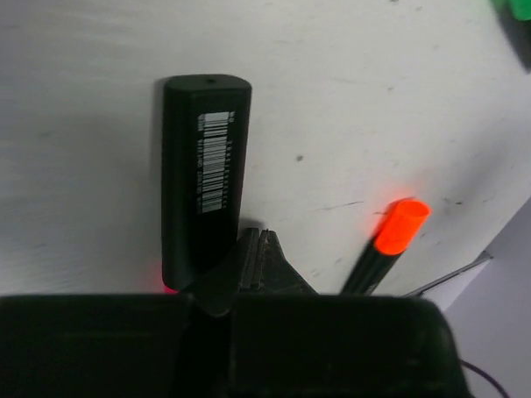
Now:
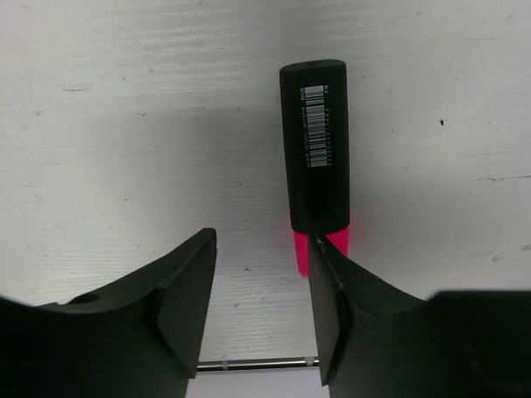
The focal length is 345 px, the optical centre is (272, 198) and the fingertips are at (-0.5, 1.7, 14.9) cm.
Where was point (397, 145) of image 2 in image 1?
[258, 181]
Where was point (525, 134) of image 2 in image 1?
[355, 169]
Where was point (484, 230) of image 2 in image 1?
[314, 252]
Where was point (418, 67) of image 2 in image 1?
[289, 101]
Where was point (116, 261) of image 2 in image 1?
out of view
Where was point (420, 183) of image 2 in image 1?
[272, 218]
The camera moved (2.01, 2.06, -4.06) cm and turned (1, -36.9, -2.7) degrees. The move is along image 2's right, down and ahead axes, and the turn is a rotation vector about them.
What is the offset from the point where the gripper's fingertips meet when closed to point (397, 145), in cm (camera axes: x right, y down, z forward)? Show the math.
In image 1: (258, 181)
Lens distortion: small
Without the rotation = (258, 181) rotated by (-1, 36.9, 2.7) degrees = (511, 190)
Shift in x = 511 − 397 = 114 px
Pixels from centre = 511 − 272 = 239 px
Depth = (focal length × move right − pixels from centre × move ahead) ÷ shift = (345 × 2.01 − 239 × (-4.06)) ÷ 114 = (693.45 − (-970.34)) ÷ 114 = 1663.79 ÷ 114 = 14.6 cm
Right of the camera = (x − centre x) × depth ÷ focal length = (397 − 272) × 14.6 ÷ 345 = 5.3 cm
Down from the camera = (y − centre y) × depth ÷ focal length = (145 − 198) × 14.6 ÷ 345 = -2.2 cm
From the fingertips = (right, down, depth) − fingertips = (5.3, -2.2, 14.6) − (-0.5, 1.7, 14.9) = (5.8, -3.9, -0.3) cm
Between the fingers? no
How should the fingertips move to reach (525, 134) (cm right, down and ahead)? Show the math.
In image 1: (355, 169)
Lens distortion: small
Without the rotation = (355, 169) rotated by (-1, 36.9, 2.7) degrees = (691, 175)
Shift in x = 691 − 525 = 166 px
Pixels from centre = 691 − 272 = 419 px
Depth = (focal length × move right − pixels from centre × move ahead) ÷ shift = (345 × 2.01 − 419 × (-4.06)) ÷ 166 = (693.45 − (-1701.14)) ÷ 166 = 2394.59 ÷ 166 = 14.4 cm
Right of the camera = (x − centre x) × depth ÷ focal length = (525 − 272) × 14.4 ÷ 345 = 10.6 cm
Down from the camera = (y − centre y) × depth ÷ focal length = (134 − 198) × 14.4 ÷ 345 = -2.7 cm
From the fingertips = (right, down, depth) − fingertips = (10.6, -2.7, 14.4) − (-0.5, 1.7, 14.9) = (11.1, -4.4, -0.5) cm
Between the fingers? no
